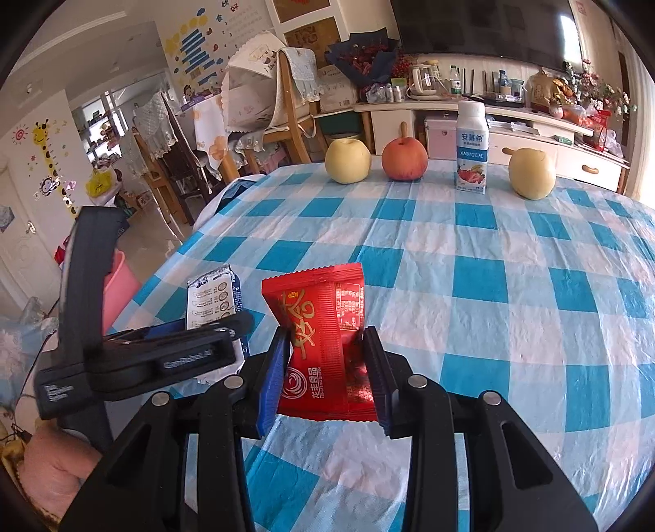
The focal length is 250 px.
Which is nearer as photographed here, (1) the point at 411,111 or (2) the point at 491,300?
(2) the point at 491,300

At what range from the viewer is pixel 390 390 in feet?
0.232

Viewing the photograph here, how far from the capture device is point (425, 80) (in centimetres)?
102.0

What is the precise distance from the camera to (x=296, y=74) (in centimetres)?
106.5

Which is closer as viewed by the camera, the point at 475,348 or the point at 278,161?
the point at 475,348

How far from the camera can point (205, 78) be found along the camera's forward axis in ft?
5.537

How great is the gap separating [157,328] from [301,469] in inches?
6.38

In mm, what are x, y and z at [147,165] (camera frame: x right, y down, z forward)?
(-1294, -751, 1328)

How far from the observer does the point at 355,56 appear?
41.94 inches

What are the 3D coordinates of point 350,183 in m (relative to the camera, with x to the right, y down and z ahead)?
(0.036, -0.150, 0.412)

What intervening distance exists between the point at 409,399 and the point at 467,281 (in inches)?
7.04

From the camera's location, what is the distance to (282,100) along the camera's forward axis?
3.804 ft

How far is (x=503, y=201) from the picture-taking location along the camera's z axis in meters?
0.288

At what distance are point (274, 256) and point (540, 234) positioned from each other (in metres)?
0.338

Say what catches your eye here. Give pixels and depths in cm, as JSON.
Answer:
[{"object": "red apple", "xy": [404, 158], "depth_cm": 34.9}, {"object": "packet", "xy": [213, 299], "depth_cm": 23.0}, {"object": "yogurt bottle", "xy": [472, 147], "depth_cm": 27.6}, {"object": "red snack wrapper", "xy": [324, 340], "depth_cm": 10.6}, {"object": "yellow apple", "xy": [348, 161], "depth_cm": 37.6}]

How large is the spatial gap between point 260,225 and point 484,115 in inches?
14.55

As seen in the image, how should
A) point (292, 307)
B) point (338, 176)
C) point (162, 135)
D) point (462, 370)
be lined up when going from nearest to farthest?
point (292, 307) < point (462, 370) < point (338, 176) < point (162, 135)

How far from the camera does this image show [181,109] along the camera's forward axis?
1.094m
